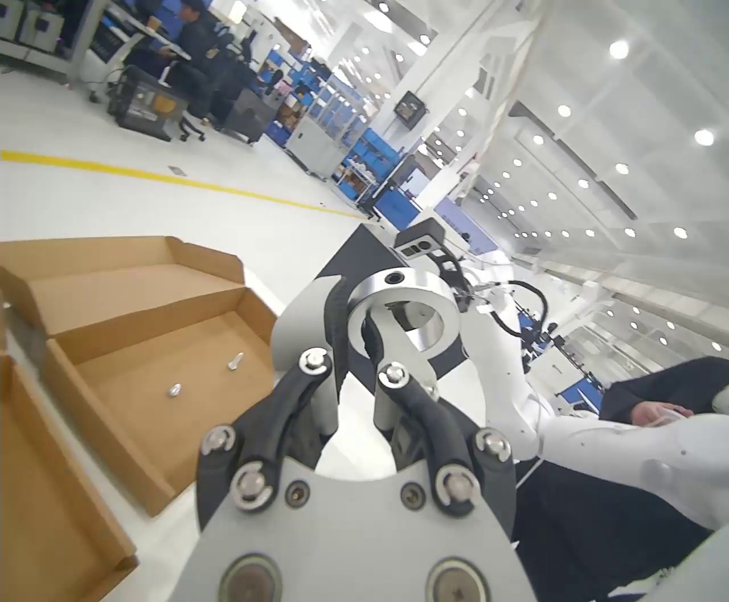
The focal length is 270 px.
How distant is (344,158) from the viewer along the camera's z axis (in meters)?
5.551

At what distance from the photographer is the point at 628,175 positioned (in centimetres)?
465.1

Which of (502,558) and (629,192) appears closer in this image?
(502,558)

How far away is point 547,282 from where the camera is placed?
6.440 m

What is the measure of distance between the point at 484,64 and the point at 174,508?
7.032 m

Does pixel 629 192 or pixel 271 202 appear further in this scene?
pixel 629 192

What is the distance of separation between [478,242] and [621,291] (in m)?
3.219

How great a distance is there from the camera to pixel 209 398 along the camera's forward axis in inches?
15.95

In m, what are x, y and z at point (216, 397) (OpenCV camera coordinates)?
(-0.214, 0.143, 0.412)

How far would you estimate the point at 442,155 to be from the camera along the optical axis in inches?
263.61

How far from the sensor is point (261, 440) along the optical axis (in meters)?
0.069

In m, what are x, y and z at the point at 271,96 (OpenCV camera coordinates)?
(-1.392, -3.450, 4.352)

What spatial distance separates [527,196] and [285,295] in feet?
23.387

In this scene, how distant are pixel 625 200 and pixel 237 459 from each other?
777.8cm

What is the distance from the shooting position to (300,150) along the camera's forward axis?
5.502 meters

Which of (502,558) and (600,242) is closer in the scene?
(502,558)

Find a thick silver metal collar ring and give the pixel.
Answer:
[433, 297]

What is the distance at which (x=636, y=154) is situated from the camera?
4228mm
